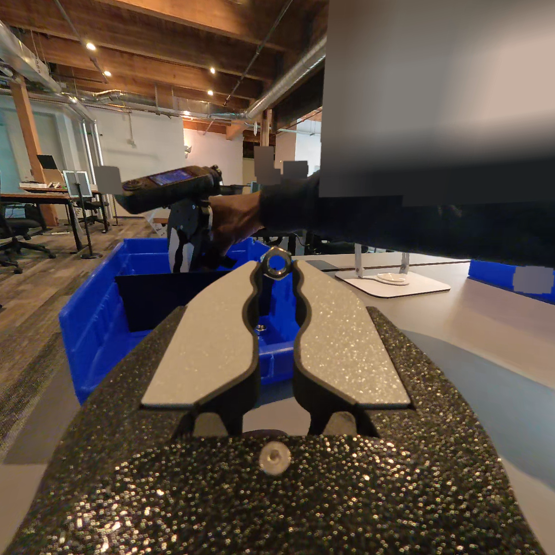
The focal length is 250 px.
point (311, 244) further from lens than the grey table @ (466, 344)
yes

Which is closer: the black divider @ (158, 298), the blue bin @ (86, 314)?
the blue bin

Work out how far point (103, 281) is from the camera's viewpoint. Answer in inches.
9.8 in

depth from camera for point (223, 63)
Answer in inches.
186.2 in

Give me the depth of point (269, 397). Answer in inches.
9.3 in

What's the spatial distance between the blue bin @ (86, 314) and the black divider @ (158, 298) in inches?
4.6 in

